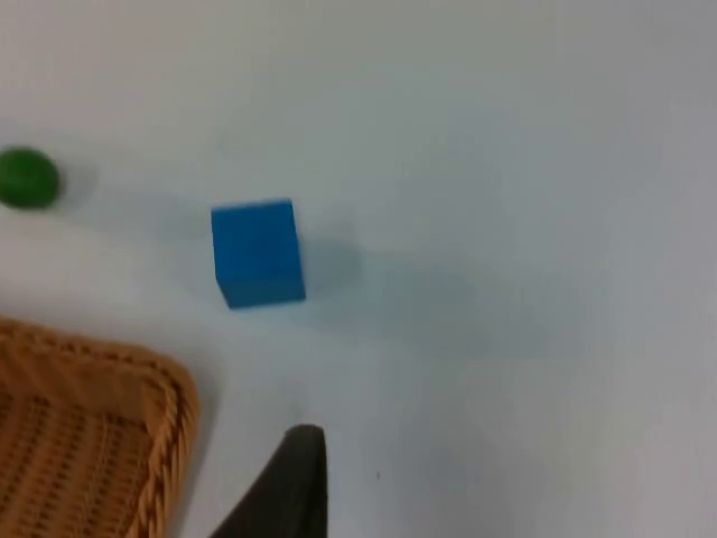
How wide should I open the fingers to get around the blue block (inches)? Reply in plain English.
Somewhere near 1.9 inches.

Measure the straight-line distance from the green ball at (26, 178) to the blue block at (258, 252). [inches] Reply in plain English.
Straight line: 6.4 inches.

